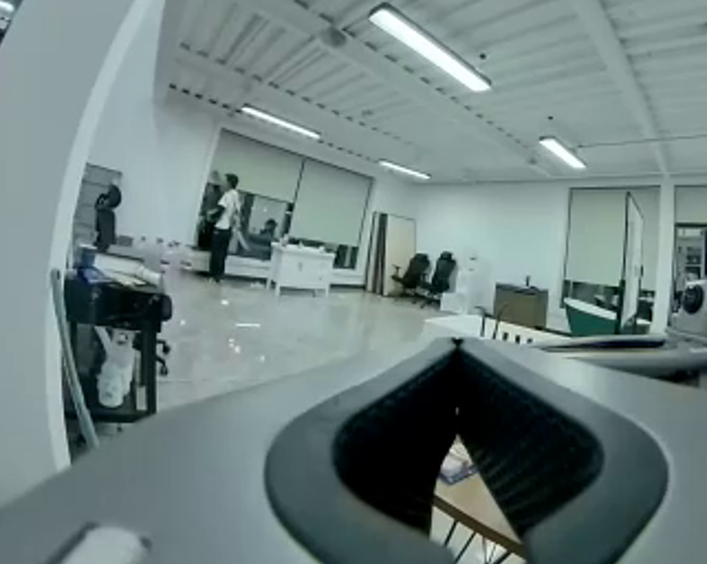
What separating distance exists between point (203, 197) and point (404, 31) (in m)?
4.329

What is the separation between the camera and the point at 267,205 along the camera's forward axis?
5.302 m

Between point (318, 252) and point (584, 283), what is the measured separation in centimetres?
417.2

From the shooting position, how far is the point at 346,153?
201.01 inches

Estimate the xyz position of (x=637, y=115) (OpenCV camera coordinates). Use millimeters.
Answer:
(2559, -1395, 2021)

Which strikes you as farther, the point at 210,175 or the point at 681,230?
the point at 210,175

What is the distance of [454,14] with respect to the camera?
69.60 inches

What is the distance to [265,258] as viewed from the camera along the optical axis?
5614 mm

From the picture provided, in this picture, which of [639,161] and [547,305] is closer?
[639,161]

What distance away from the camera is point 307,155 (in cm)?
516.5

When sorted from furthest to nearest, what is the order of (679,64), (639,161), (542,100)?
(639,161) > (542,100) > (679,64)

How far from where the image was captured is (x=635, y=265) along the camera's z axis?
189.5 centimetres

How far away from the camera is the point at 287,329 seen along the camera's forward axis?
3.947 meters

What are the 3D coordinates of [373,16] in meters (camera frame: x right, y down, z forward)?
(0.029, -1.586, 1.619)

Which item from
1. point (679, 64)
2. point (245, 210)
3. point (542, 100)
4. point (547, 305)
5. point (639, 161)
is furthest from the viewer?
point (245, 210)

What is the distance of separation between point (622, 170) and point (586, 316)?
6.954 feet

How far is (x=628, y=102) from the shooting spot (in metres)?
1.867

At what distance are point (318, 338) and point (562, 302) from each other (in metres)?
3.400

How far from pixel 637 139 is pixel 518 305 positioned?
9.714ft

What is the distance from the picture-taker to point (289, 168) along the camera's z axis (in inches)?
204.99

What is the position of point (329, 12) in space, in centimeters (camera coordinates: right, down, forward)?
(-32.4, -205.7, 210.4)

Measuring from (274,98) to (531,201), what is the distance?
13.063ft

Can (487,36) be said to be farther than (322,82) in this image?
No
